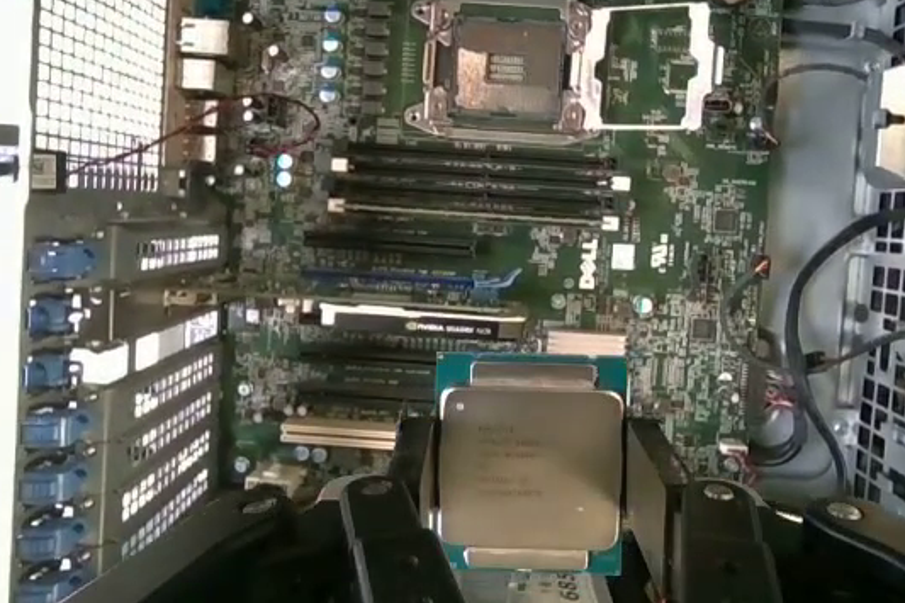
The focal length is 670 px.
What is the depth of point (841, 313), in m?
0.375
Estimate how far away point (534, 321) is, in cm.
35.9
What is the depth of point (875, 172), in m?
0.283
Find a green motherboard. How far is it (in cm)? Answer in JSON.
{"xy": [523, 169], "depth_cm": 35.4}
